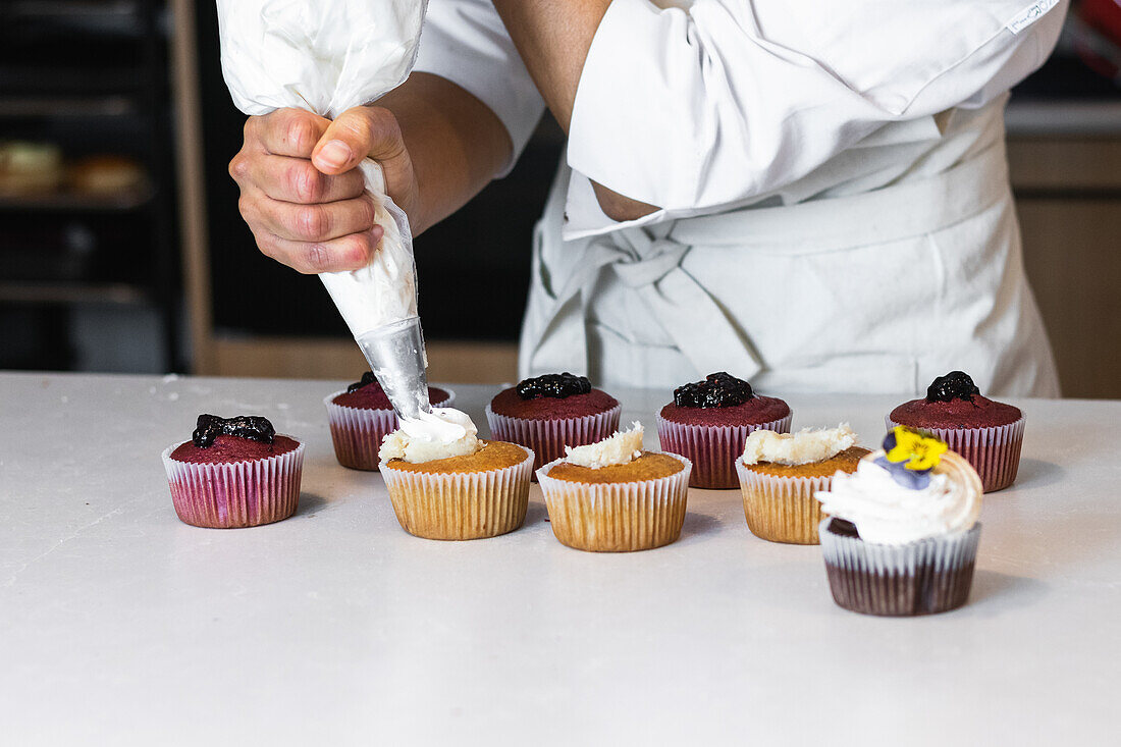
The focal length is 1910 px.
How far does the white apron located at x=806, y=287 sit from the white buttercream swirl located at x=904, y=502? Roughly is fine.
=> ~16 inches.
Nearer to camera: the white apron, or the white buttercream swirl located at x=904, y=502?
=> The white buttercream swirl.
Camera-to-white paper cupcake liner located at x=900, y=572 range? Roughly is fine.
=> ~33 inches.
What is the distance between the camera and the point at x=512, y=490? Roughly is fine.
=> ~38 inches.
Estimate how far from the lens the cupcake located at x=903, y=527 is. Roughly is fine.
=> ~33 inches.
what depth is the red velvet cupcake located at x=234, y=474 at
Roughly is fine.
=> ~38 inches.
What's the distance from my viewpoint to the point at x=477, y=587? Roughly is fine.
=> ~35 inches.
